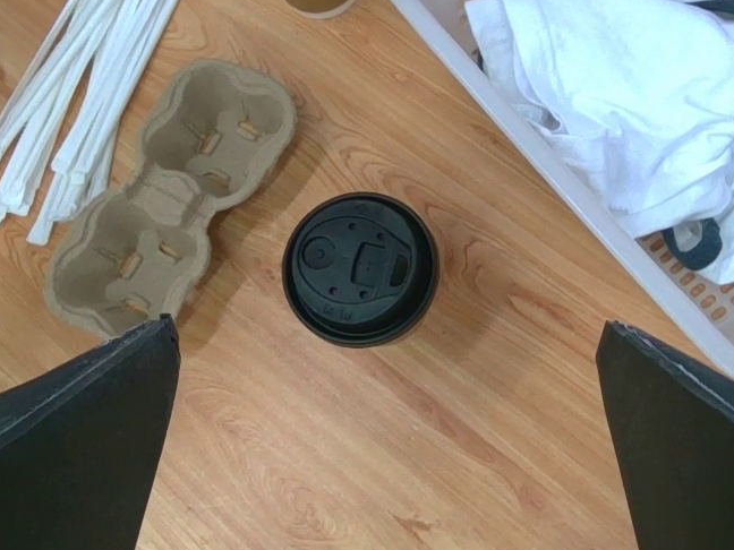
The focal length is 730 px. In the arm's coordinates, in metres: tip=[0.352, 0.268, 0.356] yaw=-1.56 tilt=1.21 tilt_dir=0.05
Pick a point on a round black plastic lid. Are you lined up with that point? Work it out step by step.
Round black plastic lid: at (359, 261)
Going straight down, the gripper lands at: (454, 451)
Gap right in the image ≈ -0.045 m
Gap up in the image ≈ 0.095 m
Image right, in the arm's axes = (cos(yaw), sin(yaw)) = (cos(-1.56), sin(-1.56)) = (0.011, -1.000)
Image up, in the arm's axes = (-sin(yaw), cos(yaw)) = (1.000, 0.011)
Move = gap right × image right + gap up × image up = -0.045 × (0.011, -1.000) + 0.095 × (1.000, 0.011) = (0.095, 0.046) m
New position = tip + move = (0.352, 0.268) + (0.095, 0.046) = (0.447, 0.314) m
Length of the move = √(0.095² + 0.046²) = 0.106 m
Lined up (within 0.02 m)? 0.106 ≥ 0.02, so no
